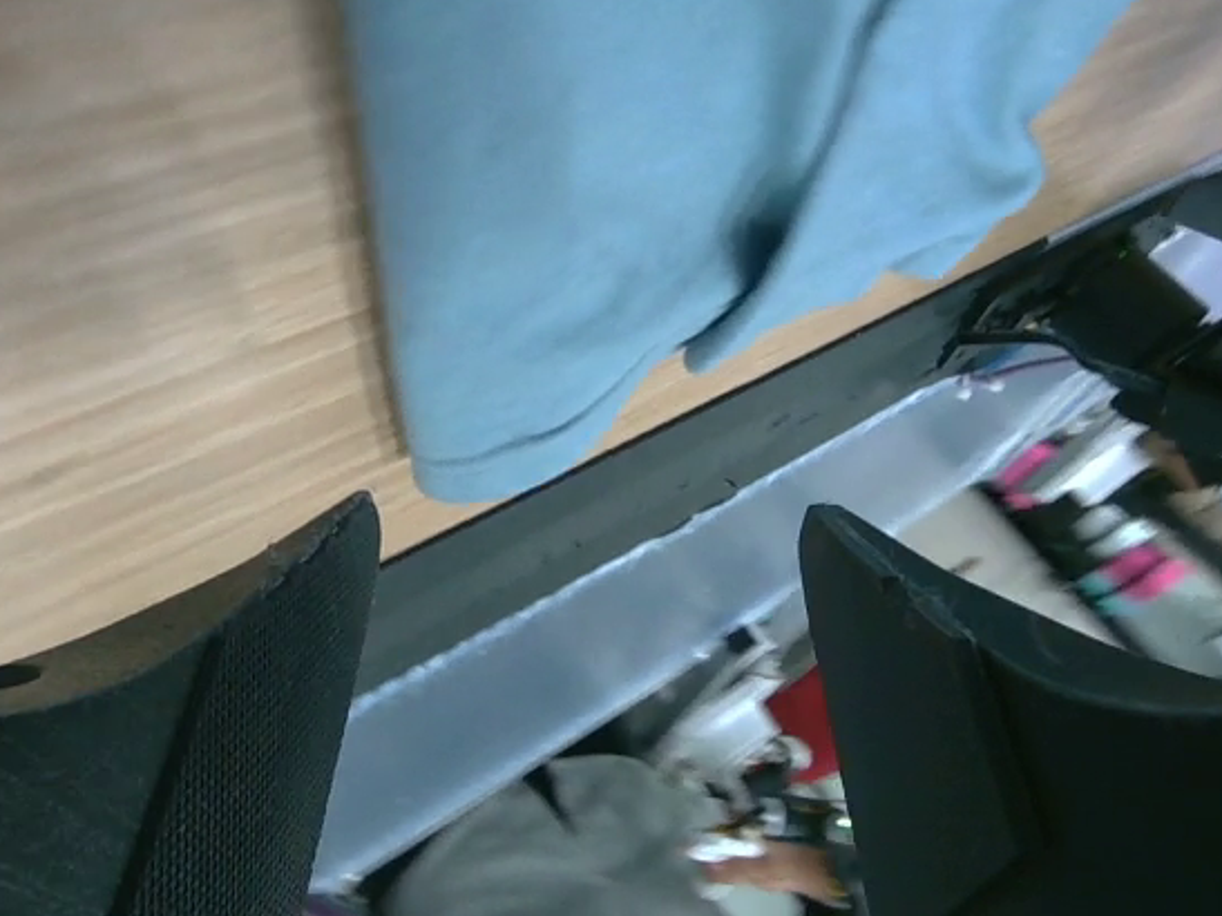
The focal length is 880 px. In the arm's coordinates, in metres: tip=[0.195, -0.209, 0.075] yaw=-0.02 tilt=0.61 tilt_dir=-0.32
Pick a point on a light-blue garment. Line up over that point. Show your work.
Light-blue garment: pixel (680, 99)
Going straight down, the gripper lands at: (451, 307)
Offset right in the picture ≈ 0.060 m
Offset up in the picture ≈ 0.016 m
Picture right, in the arm's axes = (cos(yaw), sin(yaw)) = (cos(-0.02), sin(-0.02)) = (1.000, -0.020)
Picture up, in the arm's axes = (-sin(yaw), cos(yaw)) = (0.020, 1.000)
Move = offset right · picture right + offset up · picture up = 0.060 · (1.000, -0.020) + 0.016 · (0.020, 1.000) = (0.060, 0.015) m
New position = tip + move = (0.195, -0.209) + (0.060, 0.015) = (0.255, -0.194) m
Distance to move = √(0.060² + 0.015²) = 0.062 m
Already lined up (within 0.02 m)? 0.062 ≥ 0.02, so no
